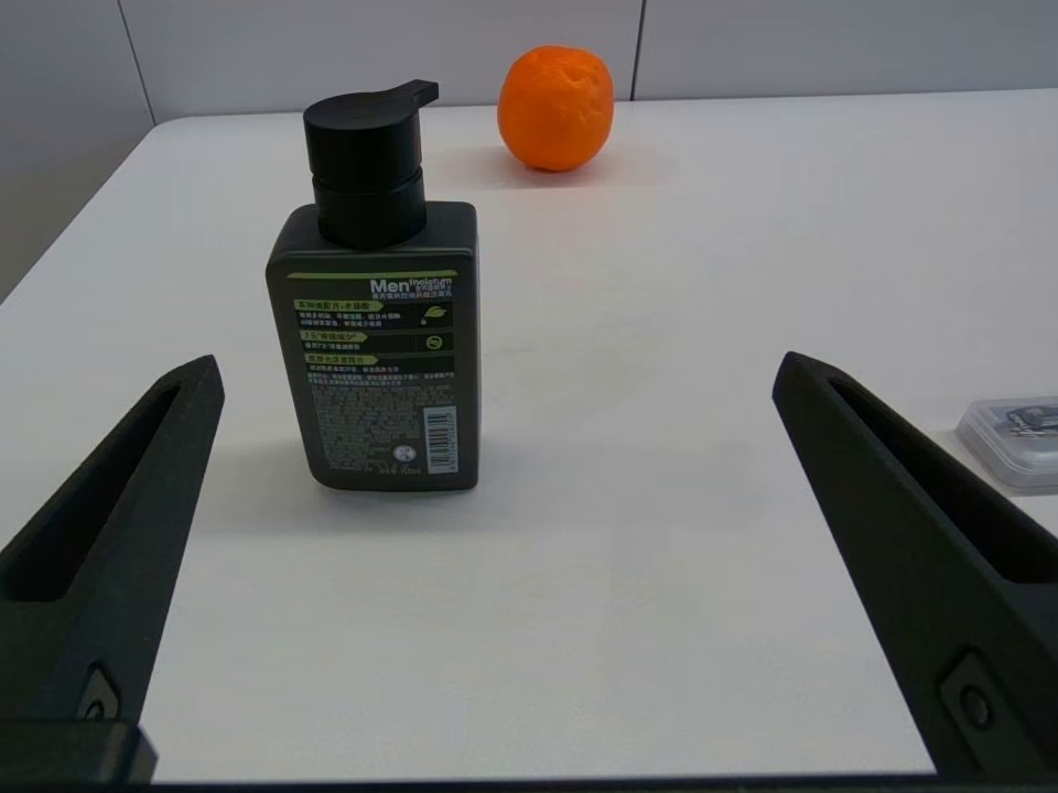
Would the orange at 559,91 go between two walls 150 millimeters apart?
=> Yes.
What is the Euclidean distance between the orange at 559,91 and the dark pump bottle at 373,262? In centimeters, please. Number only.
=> 28.6
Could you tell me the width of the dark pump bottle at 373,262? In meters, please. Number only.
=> 0.063
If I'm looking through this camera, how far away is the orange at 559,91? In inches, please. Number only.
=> 17.1
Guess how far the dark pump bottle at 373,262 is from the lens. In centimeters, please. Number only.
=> 20.7
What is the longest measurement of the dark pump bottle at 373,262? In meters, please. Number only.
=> 0.137
